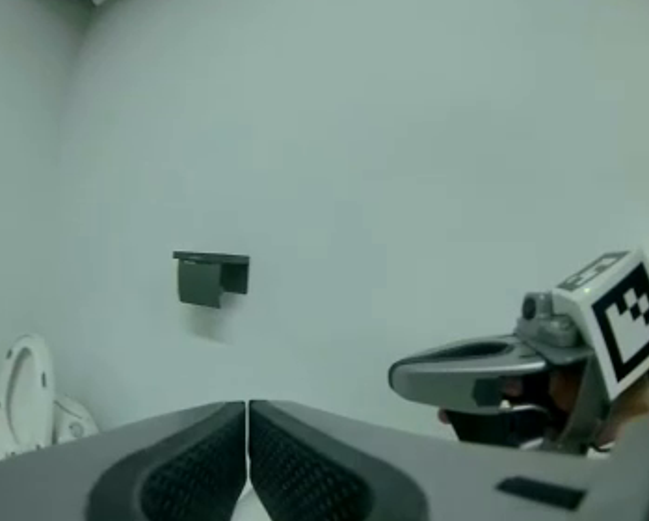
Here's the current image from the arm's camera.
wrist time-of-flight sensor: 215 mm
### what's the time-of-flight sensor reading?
The time-of-flight sensor reads 215 mm.

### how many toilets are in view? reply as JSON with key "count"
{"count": 1}

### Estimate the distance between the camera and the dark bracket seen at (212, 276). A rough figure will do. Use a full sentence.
The dark bracket seen at (212, 276) appears at a camera distance of 24 in.

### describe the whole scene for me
A pale wall fills most of the view, with a dark holder mounted on it and a white toilet seat at the lower left. A grey gripper's closed jaws are at the bottom edge. On the right, a hand holds another grey device with a black and white marker cube on it.

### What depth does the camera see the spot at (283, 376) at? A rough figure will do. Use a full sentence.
Along the camera's viewing axis, the spot at (283, 376) is 26 in out.

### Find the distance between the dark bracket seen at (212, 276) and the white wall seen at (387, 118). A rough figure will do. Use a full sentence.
In the real scene, the dark bracket seen at (212, 276) and the white wall seen at (387, 118) are separated by 22 in, point to point.

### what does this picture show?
A gripper camera's view of a bathroom wall, with a second hand-held gripper-like device on the right.

